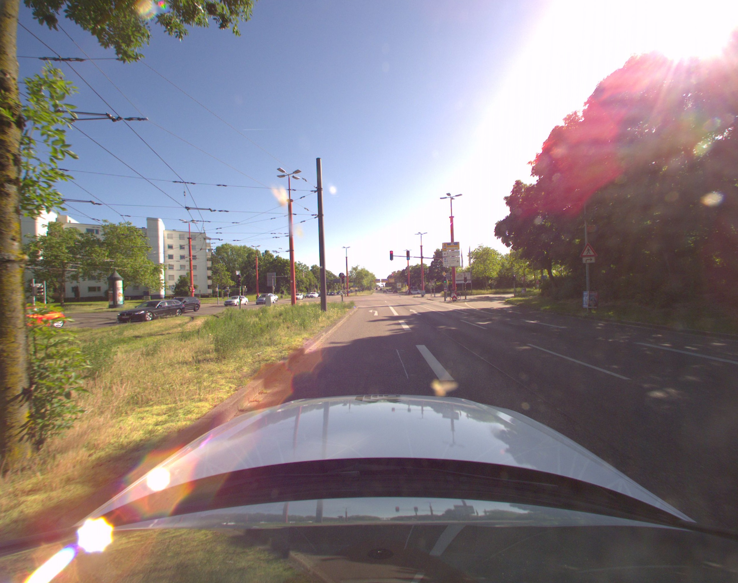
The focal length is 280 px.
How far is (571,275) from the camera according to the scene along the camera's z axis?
80.3 feet

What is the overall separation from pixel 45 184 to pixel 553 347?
9.11 meters

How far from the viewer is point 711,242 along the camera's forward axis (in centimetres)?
1412

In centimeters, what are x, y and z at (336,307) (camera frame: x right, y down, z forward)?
(-241, 113, 1760)

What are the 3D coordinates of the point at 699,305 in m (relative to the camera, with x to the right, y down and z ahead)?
(13.84, 0.67, 11.75)

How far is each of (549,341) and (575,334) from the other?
1849 millimetres

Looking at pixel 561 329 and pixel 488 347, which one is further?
pixel 561 329

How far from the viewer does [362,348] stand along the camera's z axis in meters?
7.21

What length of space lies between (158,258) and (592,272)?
86.3 meters

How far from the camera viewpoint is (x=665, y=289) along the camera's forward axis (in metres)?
13.1

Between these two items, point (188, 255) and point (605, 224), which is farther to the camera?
point (188, 255)

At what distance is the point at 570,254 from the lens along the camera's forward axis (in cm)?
1848

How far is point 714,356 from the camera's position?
19.4ft

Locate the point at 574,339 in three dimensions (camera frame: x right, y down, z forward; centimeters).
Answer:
(578, 141, 795)

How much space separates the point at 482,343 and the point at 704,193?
33.2 ft

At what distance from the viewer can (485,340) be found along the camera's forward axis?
8.05 metres

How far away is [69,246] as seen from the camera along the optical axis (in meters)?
45.8

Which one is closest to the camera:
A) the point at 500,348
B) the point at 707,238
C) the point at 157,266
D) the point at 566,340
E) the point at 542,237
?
the point at 500,348

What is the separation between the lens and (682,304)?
40.8 feet

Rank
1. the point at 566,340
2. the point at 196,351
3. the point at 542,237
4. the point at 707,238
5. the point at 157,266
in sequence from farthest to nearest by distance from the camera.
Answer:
1. the point at 157,266
2. the point at 542,237
3. the point at 707,238
4. the point at 566,340
5. the point at 196,351

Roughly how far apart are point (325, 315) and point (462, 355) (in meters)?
6.94

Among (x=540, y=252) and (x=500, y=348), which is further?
(x=540, y=252)

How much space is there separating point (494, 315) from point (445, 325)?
5.28 metres
